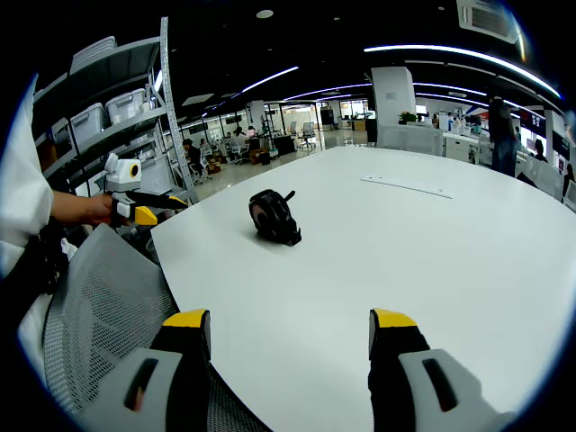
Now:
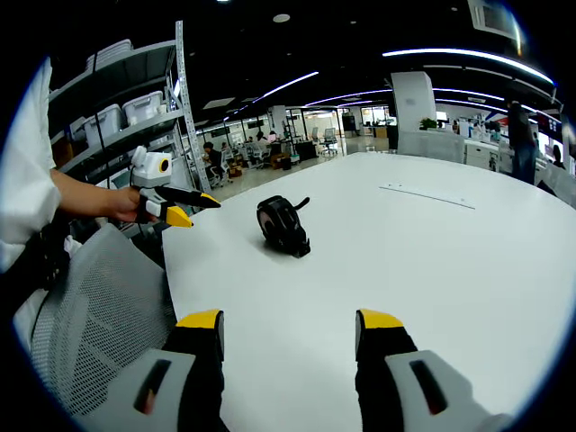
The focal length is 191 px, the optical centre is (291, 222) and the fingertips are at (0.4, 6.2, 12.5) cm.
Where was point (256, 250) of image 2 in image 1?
[248, 242]
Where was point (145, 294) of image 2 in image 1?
[144, 292]
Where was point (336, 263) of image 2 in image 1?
[326, 250]
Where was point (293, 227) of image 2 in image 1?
[285, 218]
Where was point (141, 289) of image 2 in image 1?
[139, 286]
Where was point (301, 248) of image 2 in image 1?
[292, 238]
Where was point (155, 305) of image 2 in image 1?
[155, 301]
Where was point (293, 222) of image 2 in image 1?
[285, 214]
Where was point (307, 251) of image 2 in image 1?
[298, 240]
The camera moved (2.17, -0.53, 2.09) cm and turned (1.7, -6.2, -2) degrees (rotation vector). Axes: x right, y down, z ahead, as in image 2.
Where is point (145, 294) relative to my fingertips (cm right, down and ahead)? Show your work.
Match in image 1: (144, 292)
Lens distortion: too large to triangulate
Estimated depth ≈ 22.4 cm
Right of the camera ≈ -23.5 cm
Down from the camera ≈ 11.7 cm
Offset = (right, down, depth) - fingertips = (-23.5, 11.7, 22.4) - (0.4, 6.2, 12.5) = (-23.9, 5.5, 9.9) cm
Would closing now pinch that exact spot? no
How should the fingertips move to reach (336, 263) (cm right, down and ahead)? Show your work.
Match in image 1: (326, 250)
Lens distortion: small
With the camera's turn undone = (326, 250) rotated by (-1.7, 6.2, 2) degrees = (347, 258)
Shift in x = 347 - 336 = 11 px
Pixels from centre = 347 - 291 = 56 px
Depth = (focal length * move right - pixels from centre * move ahead) / shift = (191 * 2.17 - 56 * 2.09) / 11 = (414.47 - 117.04) / 11 = 297.43 / 11 = 27.0 cm
Right of the camera ≈ 6.6 cm
Down from the camera ≈ 6.0 cm
Offset = (right, down, depth) - fingertips = (6.6, 6.0, 27.0) - (0.4, 6.2, 12.5) = (6.2, -0.2, 14.5) cm
Would closing now pinch that exact spot? no
